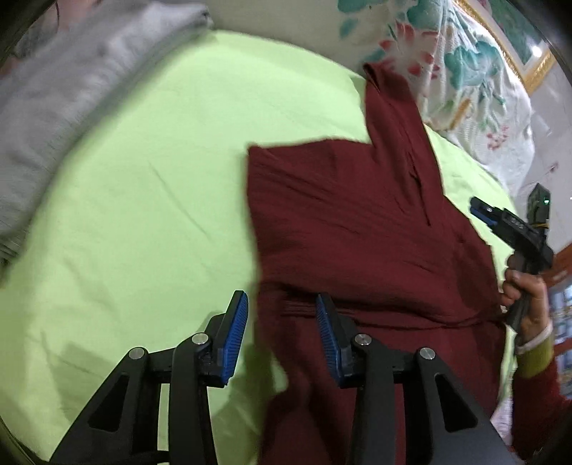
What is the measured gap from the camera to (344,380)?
0.208 ft

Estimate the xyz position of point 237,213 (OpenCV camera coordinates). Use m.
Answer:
(-0.040, -0.026, 0.193)

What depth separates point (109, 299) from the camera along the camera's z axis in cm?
12.8

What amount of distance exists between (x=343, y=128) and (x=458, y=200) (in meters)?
0.309

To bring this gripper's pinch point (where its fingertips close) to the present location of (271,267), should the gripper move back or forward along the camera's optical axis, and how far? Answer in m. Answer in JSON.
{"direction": "forward", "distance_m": 0.040}

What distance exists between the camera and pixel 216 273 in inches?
6.63

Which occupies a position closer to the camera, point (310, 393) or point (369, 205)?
point (310, 393)

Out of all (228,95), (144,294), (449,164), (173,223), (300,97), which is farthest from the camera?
(449,164)

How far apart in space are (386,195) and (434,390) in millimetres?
238

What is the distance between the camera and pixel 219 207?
18.9 centimetres

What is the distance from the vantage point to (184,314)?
14.8 centimetres

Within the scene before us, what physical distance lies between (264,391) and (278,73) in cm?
41.3

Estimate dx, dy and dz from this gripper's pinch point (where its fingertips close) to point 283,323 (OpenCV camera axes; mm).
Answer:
(1, 27, 30)

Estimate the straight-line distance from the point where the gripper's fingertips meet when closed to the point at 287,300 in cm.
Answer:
3.7

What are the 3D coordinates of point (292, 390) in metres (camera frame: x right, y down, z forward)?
(0.007, 0.116, 0.146)

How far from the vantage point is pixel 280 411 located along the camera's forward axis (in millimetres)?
137

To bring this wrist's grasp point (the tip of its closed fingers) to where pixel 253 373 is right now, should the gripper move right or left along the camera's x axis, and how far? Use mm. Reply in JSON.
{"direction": "left", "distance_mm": 23}

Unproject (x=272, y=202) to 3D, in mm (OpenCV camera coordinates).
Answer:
(-9, -34, 189)

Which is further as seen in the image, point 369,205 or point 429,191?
point 429,191

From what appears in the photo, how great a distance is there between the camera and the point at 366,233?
0.681ft

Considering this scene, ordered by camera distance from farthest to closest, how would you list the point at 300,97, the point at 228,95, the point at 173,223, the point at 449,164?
the point at 449,164 → the point at 300,97 → the point at 228,95 → the point at 173,223

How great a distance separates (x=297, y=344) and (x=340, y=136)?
0.263 m

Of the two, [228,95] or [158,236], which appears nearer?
[158,236]

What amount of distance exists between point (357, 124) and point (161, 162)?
0.951ft

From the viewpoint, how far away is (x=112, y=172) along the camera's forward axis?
0.522 ft

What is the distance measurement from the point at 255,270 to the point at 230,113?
187 millimetres

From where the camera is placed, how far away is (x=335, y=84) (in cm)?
32.6
